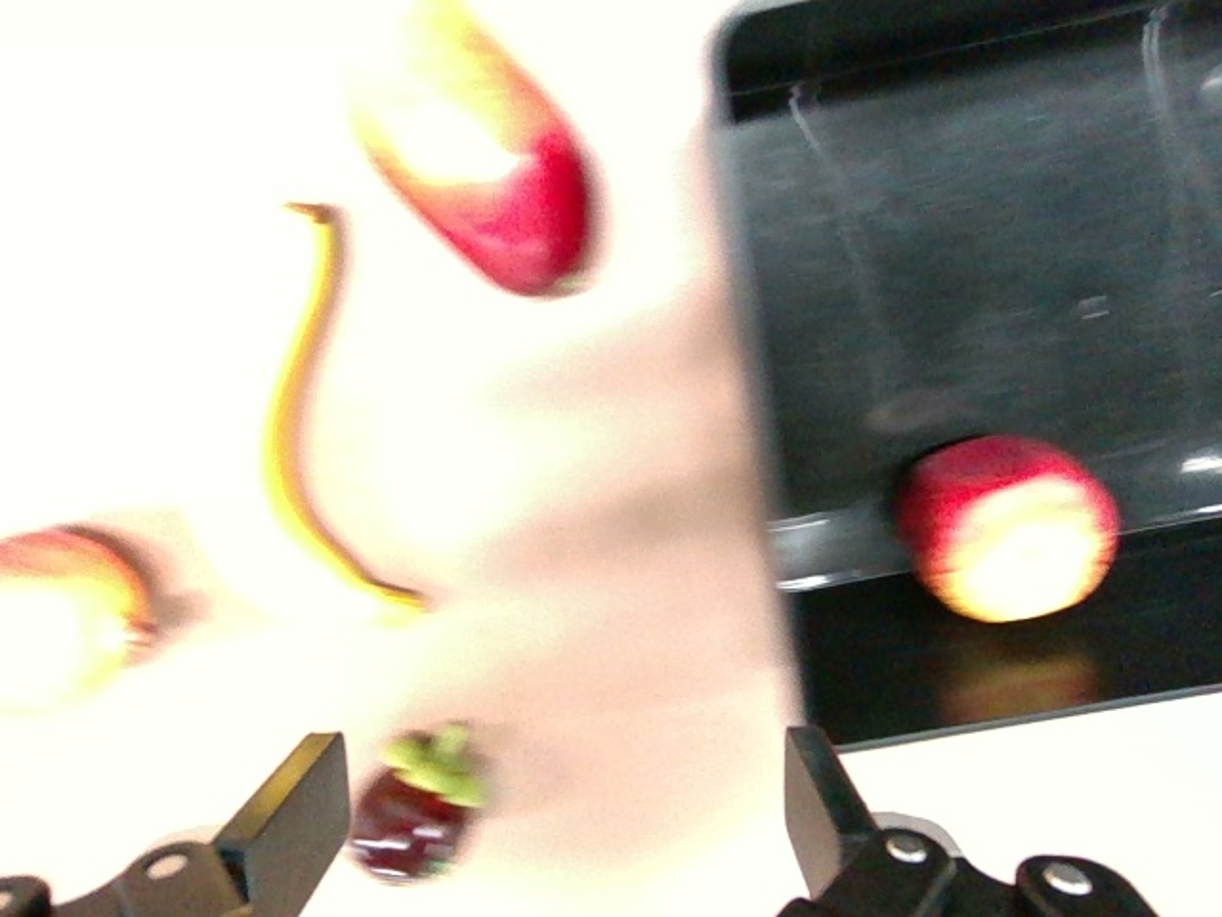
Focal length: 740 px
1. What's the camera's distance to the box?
About 29.6 cm.
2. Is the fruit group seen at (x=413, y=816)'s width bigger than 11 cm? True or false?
False.
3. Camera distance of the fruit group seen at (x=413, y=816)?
About 34.8 cm.
